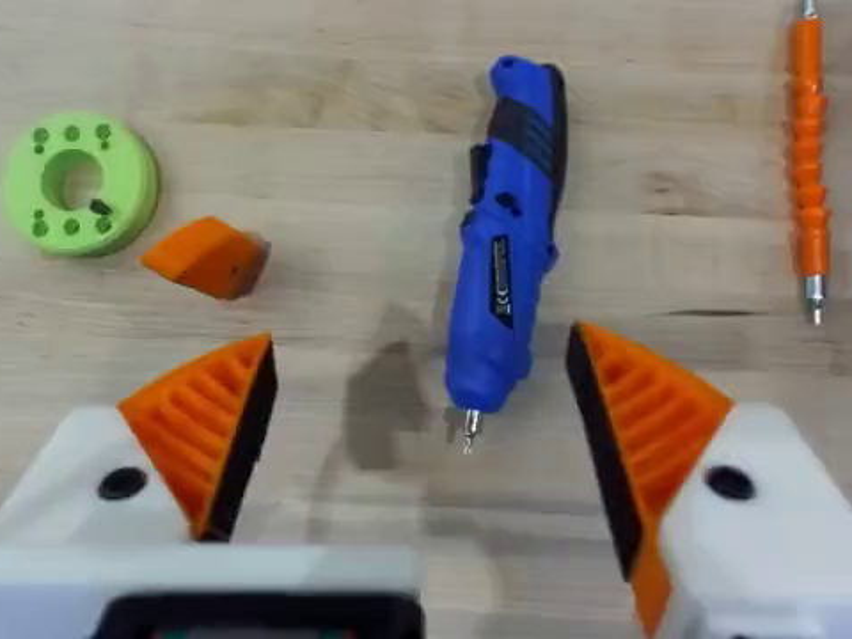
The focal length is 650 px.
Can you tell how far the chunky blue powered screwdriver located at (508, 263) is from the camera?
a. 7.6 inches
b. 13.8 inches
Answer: b. 13.8 inches
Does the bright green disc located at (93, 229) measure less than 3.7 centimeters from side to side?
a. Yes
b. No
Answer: b. No
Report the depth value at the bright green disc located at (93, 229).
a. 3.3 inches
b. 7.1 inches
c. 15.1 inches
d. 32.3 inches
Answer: c. 15.1 inches
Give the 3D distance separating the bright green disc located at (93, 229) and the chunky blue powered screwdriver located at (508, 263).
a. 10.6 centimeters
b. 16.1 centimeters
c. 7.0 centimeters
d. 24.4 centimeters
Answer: d. 24.4 centimeters
